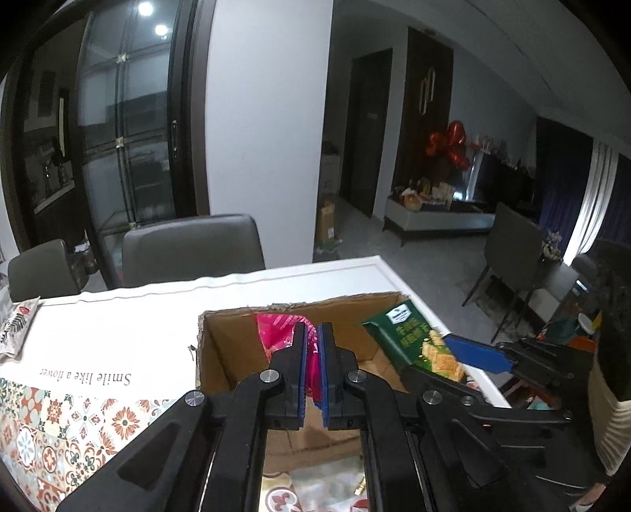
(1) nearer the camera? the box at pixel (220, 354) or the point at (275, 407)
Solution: the point at (275, 407)
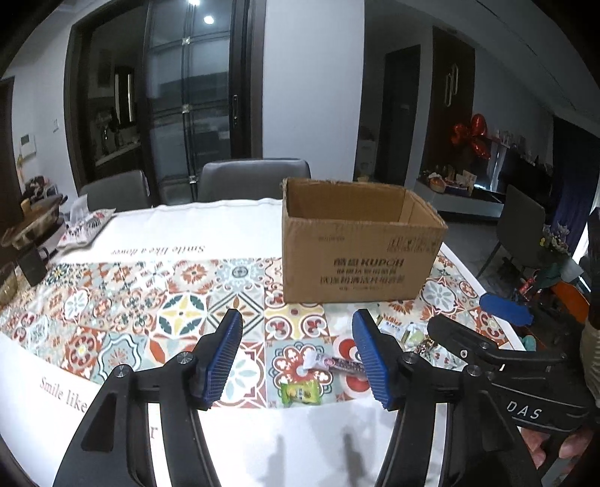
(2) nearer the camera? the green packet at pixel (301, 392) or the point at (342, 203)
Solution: the green packet at pixel (301, 392)
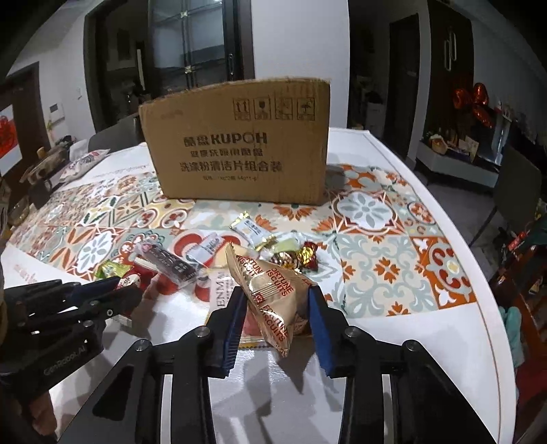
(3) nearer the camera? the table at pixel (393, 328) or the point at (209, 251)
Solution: the table at pixel (393, 328)
